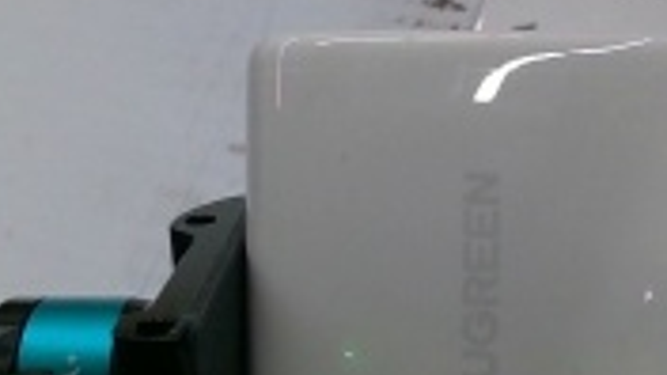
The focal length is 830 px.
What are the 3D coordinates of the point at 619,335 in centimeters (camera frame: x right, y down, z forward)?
(3.1, 1.6, 8.7)

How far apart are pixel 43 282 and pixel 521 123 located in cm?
23.4

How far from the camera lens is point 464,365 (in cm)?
8.8

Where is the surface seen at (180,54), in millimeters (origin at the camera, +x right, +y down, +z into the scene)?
(-58, -50, 325)

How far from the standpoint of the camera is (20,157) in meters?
0.312

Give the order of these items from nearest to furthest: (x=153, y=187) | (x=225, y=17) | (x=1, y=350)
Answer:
1. (x=1, y=350)
2. (x=153, y=187)
3. (x=225, y=17)

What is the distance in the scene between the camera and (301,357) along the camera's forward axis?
3.55 inches

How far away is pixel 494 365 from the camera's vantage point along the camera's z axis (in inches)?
3.44

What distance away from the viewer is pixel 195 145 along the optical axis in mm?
305

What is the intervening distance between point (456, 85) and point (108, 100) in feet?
0.823

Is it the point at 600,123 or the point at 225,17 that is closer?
the point at 600,123

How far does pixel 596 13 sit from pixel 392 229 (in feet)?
0.688

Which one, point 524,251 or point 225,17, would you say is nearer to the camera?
point 524,251

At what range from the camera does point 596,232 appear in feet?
0.287

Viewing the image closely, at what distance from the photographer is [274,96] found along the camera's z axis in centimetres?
9.3

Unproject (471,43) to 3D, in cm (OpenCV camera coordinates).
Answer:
(1.5, -1.5, 9.0)

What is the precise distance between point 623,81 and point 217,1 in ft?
0.872

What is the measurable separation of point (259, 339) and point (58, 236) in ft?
0.722

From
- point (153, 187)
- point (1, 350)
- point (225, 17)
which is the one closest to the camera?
point (1, 350)

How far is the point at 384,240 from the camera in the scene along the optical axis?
90mm

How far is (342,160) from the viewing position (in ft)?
0.299

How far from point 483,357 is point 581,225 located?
0.018 m

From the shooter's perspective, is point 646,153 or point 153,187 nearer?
point 646,153
